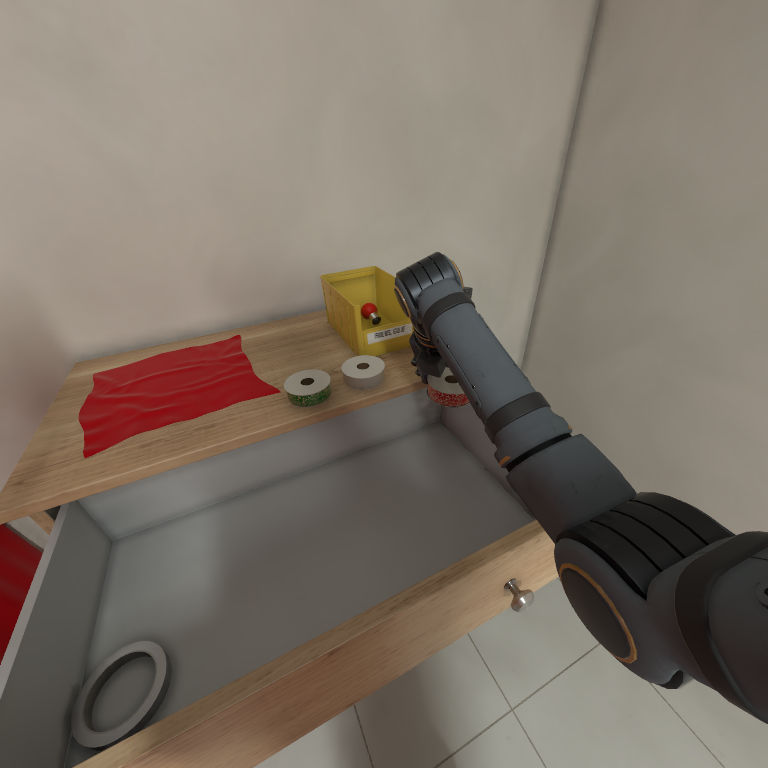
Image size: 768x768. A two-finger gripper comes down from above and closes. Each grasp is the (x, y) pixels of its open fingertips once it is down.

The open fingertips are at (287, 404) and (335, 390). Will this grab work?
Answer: Yes

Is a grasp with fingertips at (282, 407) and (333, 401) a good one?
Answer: No

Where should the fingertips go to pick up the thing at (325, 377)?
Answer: [[284, 396], [333, 386]]

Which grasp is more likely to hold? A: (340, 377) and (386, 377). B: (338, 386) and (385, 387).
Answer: A

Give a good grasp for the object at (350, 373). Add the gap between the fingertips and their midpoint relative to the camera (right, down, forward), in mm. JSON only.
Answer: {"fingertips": [[340, 377], [386, 373]], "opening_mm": 90, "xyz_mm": [-40, -16, 669]}

